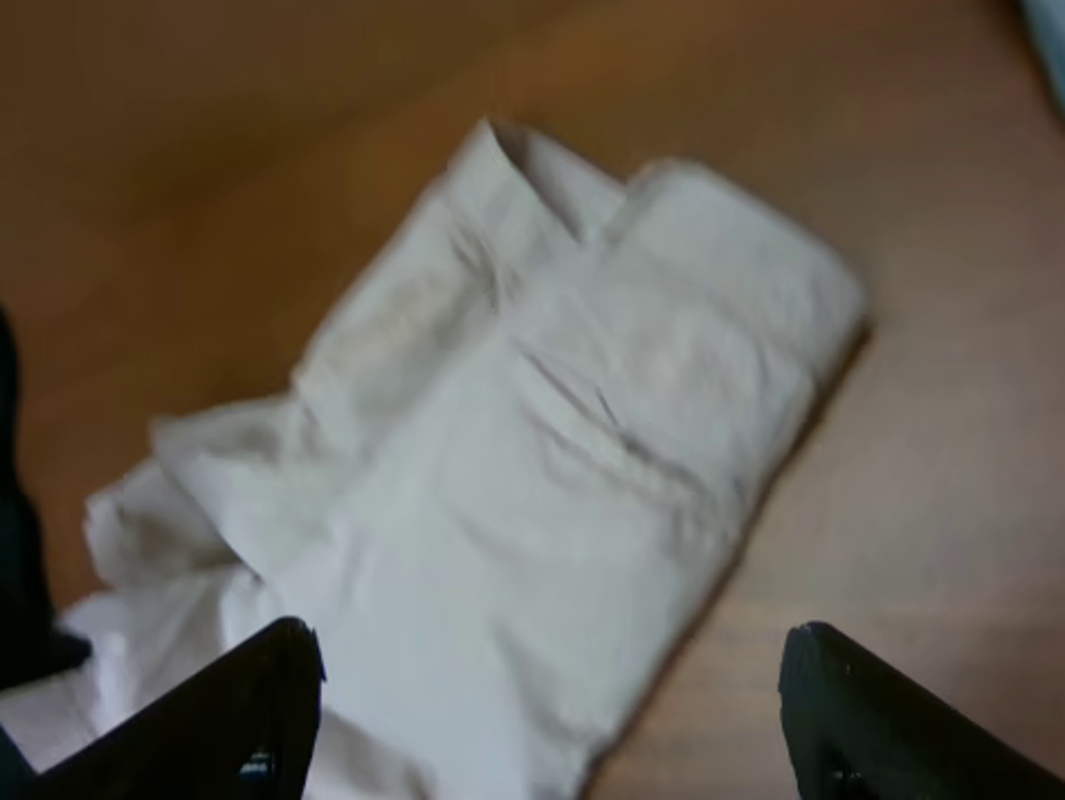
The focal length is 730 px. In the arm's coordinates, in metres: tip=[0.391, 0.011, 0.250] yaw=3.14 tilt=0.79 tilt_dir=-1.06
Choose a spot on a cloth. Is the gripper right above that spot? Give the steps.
Cloth: at (481, 500)
Going straight down, the gripper lands at: (814, 599)
Gap right in the image ≈ -0.119 m
Gap up in the image ≈ 0.042 m
Image right, in the arm's axes = (cos(yaw), sin(yaw)) = (cos(3.14), sin(3.14)) = (-1.000, 0.002)
Image up, in the arm's axes = (-sin(yaw), cos(yaw)) = (-0.002, -1.000)
Move = gap right × image right + gap up × image up = -0.119 × (-1.000, 0.002) + 0.042 × (-0.002, -1.000) = (0.119, -0.042) m
Target = tip + move = (0.391, 0.011) + (0.119, -0.042) = (0.510, -0.031) m
Distance to move = √(0.119² + (-0.042)²) = 0.126 m
Lined up (within 0.02 m)? 0.126 ≥ 0.02, so no
